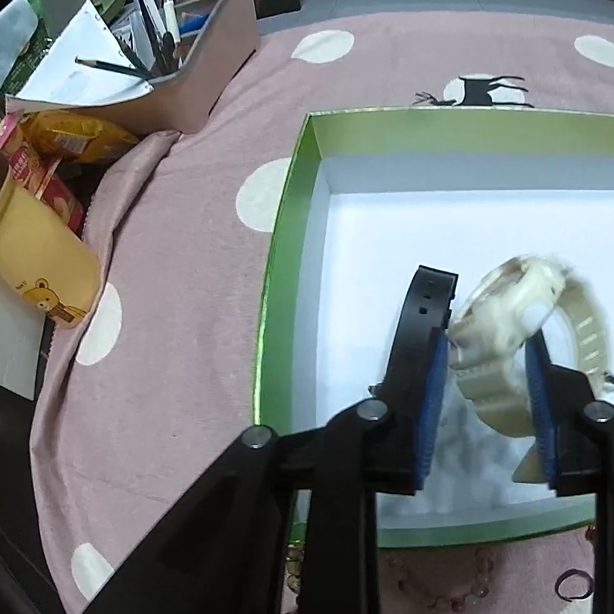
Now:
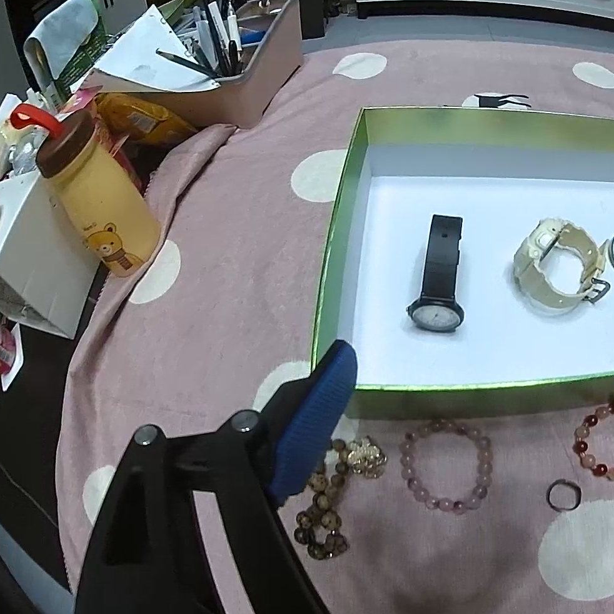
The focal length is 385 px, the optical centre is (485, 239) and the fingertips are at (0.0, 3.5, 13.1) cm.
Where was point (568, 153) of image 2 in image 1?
[574, 158]
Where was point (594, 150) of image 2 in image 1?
[609, 154]
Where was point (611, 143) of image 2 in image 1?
out of view
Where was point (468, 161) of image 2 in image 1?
[450, 172]
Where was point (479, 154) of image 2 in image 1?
[465, 163]
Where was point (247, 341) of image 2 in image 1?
[199, 417]
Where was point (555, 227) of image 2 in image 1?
[555, 284]
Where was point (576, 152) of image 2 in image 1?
[584, 156]
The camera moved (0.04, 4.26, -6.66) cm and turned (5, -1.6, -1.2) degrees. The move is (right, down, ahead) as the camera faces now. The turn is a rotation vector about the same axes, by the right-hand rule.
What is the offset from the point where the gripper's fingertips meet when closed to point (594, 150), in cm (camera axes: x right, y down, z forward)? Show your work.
Match in image 1: (609, 154)
Lens distortion: small
Without the rotation = (609, 154) rotated by (-5, 1.6, 1.2) degrees = (620, 191)
Shift in y = 191 - 150 = 41 px
Pixels from centre = 191 - 239 = -48 px
Depth = (focal length * move down - pixels from centre * move ahead) / shift = (385 * 4.26 - (-48) * (-6.66)) / 41 = (1640.1 - 319.68) / 41 = 1320.42 / 41 = 32.2 cm
Right of the camera ~ 9.5 cm
Down from the camera ~ -7.8 cm
Offset = (right, down, depth) - fingertips = (9.5, -7.8, 32.2) - (0.0, 3.5, 13.1) = (9.5, -11.3, 19.1) cm
Between the fingers? no
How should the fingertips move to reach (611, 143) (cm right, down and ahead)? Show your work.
Match in image 1: out of view, so can't triangulate
Depth ~ 31.0 cm
Right of the camera ~ 10.7 cm
Down from the camera ~ -8.2 cm
Offset = (right, down, depth) - fingertips = (10.7, -8.2, 31.0) - (0.0, 3.5, 13.1) = (10.7, -11.7, 17.9) cm
Between the fingers? no
